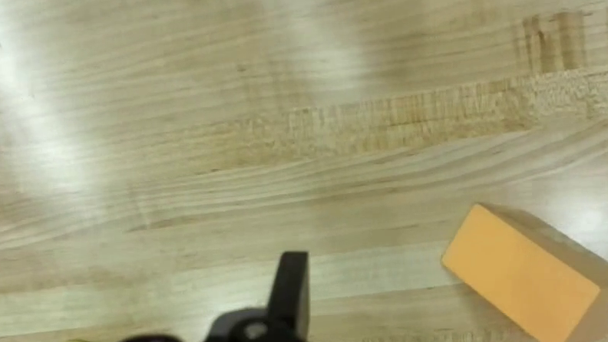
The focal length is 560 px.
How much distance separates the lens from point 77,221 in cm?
30.7

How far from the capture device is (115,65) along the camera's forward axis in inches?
11.17

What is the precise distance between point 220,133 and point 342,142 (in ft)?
0.20

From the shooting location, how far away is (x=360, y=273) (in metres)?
0.30

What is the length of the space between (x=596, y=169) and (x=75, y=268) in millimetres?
276

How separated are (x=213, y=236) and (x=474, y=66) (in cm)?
15.7

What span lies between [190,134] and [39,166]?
0.08m

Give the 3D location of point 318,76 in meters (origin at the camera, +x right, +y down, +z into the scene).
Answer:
(0.008, -0.045, 0.273)

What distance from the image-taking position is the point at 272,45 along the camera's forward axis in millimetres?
272

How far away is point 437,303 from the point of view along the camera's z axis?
29.5 centimetres

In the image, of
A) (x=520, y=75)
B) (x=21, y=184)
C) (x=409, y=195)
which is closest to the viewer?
(x=520, y=75)

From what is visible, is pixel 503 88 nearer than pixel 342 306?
Yes

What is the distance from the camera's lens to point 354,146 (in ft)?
0.92

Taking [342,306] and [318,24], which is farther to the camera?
[342,306]

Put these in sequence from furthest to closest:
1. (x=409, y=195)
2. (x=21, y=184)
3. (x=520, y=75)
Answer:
1. (x=21, y=184)
2. (x=409, y=195)
3. (x=520, y=75)

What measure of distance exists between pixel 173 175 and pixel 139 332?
0.10 metres

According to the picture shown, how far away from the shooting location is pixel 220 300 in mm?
309

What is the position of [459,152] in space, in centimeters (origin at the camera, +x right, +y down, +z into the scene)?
(7.7, -0.9, 27.4)

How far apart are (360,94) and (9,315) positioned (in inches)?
9.06

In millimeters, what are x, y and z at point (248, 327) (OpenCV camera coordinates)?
(-11, 31, 112)

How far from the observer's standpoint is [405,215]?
285mm

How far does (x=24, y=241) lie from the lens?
314 mm
